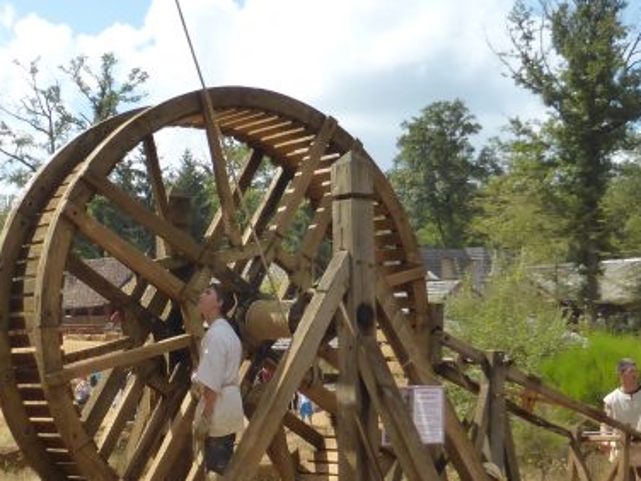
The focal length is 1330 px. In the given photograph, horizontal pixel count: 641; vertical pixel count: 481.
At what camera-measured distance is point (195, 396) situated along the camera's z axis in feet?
28.6

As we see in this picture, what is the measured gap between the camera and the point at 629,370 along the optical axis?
10.9m

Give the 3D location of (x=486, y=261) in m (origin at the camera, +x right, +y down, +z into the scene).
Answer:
(6.43, 0.83, 51.98)

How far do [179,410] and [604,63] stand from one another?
29.3m

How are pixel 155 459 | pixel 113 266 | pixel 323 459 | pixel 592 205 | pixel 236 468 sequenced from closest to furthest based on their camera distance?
1. pixel 236 468
2. pixel 155 459
3. pixel 323 459
4. pixel 592 205
5. pixel 113 266

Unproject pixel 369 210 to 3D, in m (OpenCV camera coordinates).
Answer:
(0.31, -0.19, 8.52)

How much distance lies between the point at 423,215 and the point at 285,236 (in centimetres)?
5258

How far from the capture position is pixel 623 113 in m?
37.0

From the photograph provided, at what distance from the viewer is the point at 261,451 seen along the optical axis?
7528 millimetres

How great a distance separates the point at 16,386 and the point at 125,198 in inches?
61.9

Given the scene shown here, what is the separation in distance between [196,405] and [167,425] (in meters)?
0.77

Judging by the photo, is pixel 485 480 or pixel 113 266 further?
pixel 113 266

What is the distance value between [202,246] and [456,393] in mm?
8488

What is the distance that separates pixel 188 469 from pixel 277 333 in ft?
3.74

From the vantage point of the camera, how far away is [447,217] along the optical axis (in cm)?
6169

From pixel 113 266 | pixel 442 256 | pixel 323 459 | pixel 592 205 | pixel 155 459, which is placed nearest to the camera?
pixel 155 459

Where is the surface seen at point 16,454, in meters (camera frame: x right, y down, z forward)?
(-4.28, 3.01, 18.46)

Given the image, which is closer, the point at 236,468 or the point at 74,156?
the point at 236,468

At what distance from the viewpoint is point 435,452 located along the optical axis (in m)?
8.93

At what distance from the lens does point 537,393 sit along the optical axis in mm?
10707

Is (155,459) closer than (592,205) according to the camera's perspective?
Yes

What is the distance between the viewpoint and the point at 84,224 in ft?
28.1

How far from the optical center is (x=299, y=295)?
9.87m
